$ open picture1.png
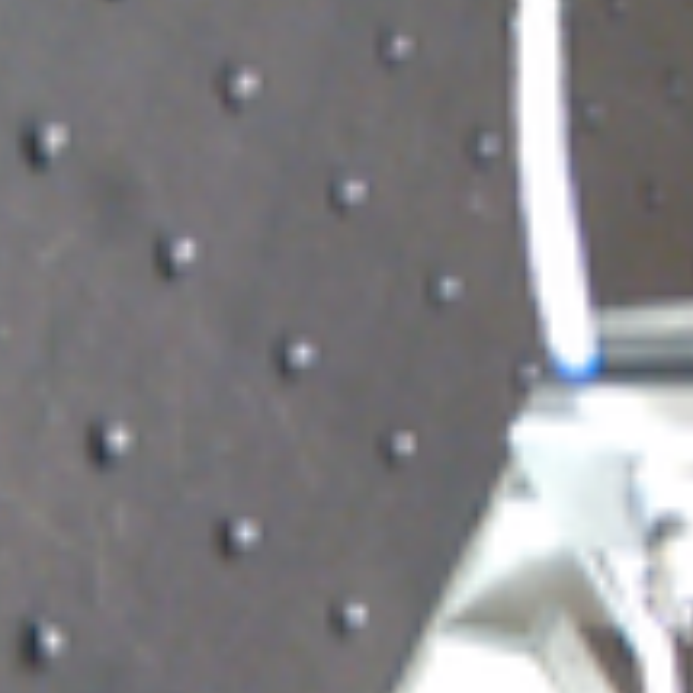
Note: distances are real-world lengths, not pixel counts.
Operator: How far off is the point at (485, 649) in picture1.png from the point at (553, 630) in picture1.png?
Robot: 1.3 cm
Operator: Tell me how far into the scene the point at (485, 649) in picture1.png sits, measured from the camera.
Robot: 17.0 cm
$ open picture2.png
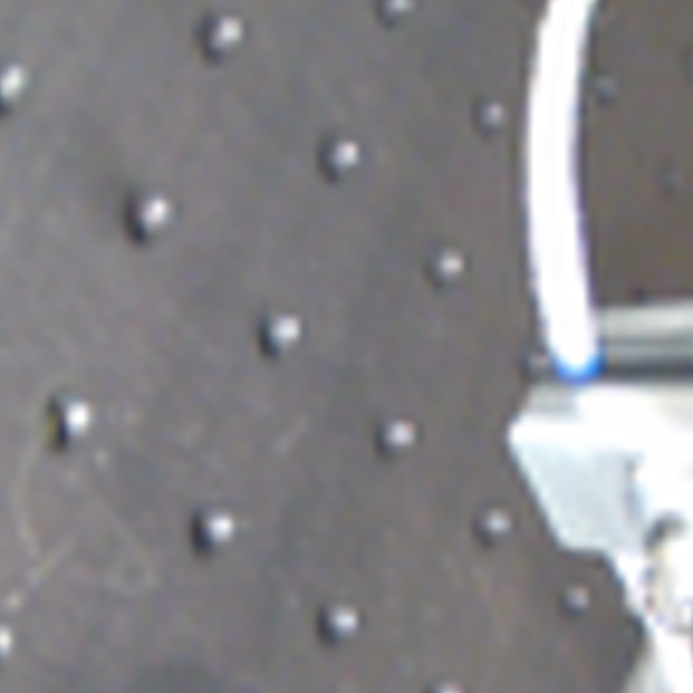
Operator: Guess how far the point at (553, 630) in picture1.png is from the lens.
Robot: 16.2 cm
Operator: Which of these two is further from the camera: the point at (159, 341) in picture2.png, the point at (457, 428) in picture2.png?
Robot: The point at (457, 428) in picture2.png
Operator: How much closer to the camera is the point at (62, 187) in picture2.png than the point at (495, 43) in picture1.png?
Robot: 6.8 cm
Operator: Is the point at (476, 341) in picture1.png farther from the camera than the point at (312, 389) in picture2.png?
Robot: Yes
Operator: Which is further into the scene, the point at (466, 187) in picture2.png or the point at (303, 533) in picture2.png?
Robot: The point at (466, 187) in picture2.png
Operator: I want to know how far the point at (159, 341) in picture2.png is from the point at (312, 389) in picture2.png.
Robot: 2.6 cm
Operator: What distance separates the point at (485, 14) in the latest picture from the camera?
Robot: 18.3 cm
